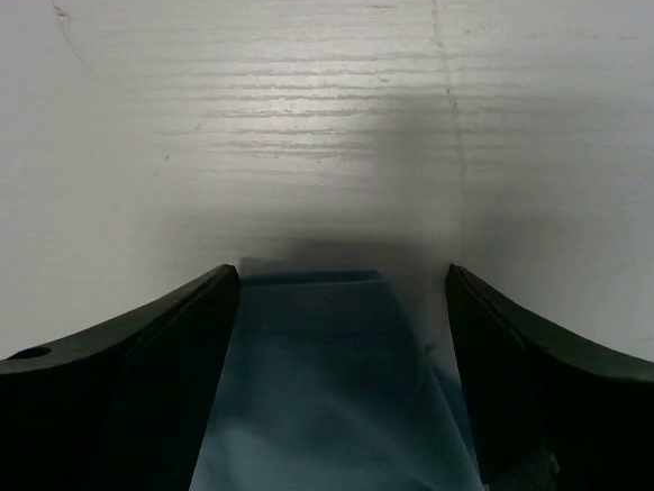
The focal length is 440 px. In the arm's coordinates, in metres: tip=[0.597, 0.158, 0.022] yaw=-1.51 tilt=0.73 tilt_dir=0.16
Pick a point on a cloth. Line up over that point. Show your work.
Cloth: at (333, 401)
Spot straight below the gripper: (341, 277)
Offset right in the image ≈ -0.001 m
Offset up in the image ≈ -0.040 m
Image right, in the arm's axes = (cos(yaw), sin(yaw)) = (cos(-1.51), sin(-1.51)) = (0.061, -0.998)
Image up, in the arm's axes = (-sin(yaw), cos(yaw)) = (0.998, 0.061)
Move = offset right × image right + offset up × image up = -0.001 × (0.061, -0.998) + (-0.040) × (0.998, 0.061) = (-0.040, -0.001) m
Target = tip + move = (0.597, 0.158) + (-0.040, -0.001) = (0.557, 0.157) m
Distance to move = √((-0.040)² + (-0.001)²) = 0.040 m
Lined up before the move (within 0.02 m)? 0.040 ≥ 0.02, so no
